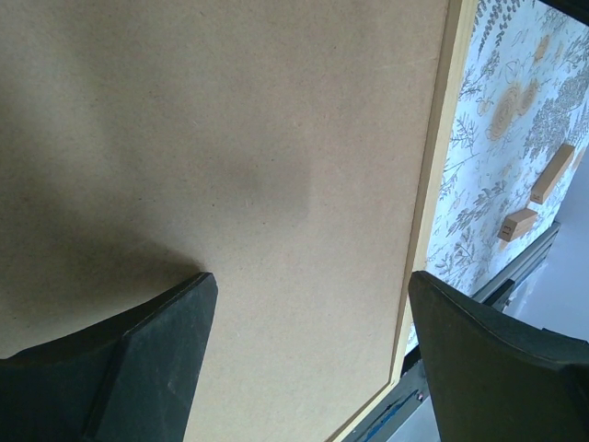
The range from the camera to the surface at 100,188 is 4.5 inches.
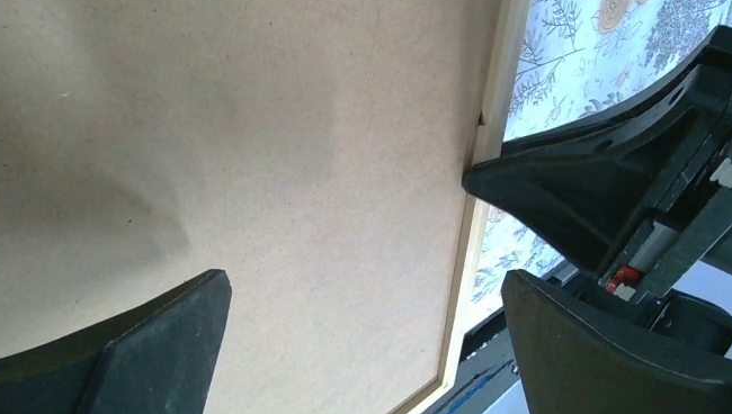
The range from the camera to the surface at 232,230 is 6.7 inches.
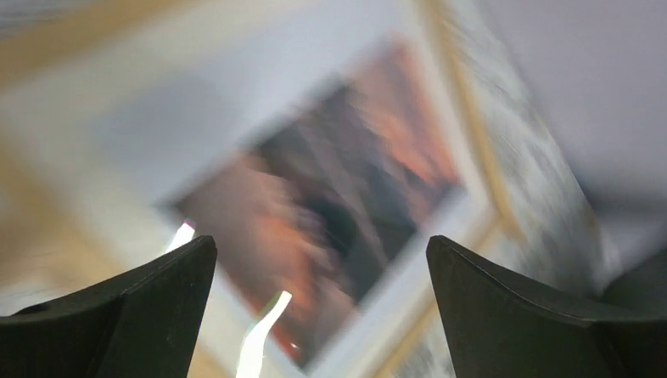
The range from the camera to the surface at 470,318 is 4.2 inches.
